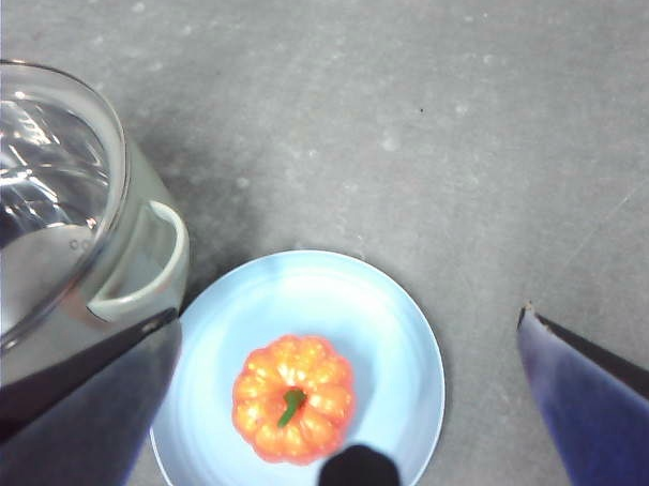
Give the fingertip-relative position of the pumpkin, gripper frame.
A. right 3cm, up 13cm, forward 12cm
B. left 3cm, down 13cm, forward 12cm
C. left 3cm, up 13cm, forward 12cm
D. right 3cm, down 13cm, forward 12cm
B.
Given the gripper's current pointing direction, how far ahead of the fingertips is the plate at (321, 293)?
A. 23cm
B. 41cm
A.
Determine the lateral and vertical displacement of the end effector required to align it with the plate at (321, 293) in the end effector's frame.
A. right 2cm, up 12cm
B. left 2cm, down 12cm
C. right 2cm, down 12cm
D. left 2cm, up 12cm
B.
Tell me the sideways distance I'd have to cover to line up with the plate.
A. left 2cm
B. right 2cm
A.
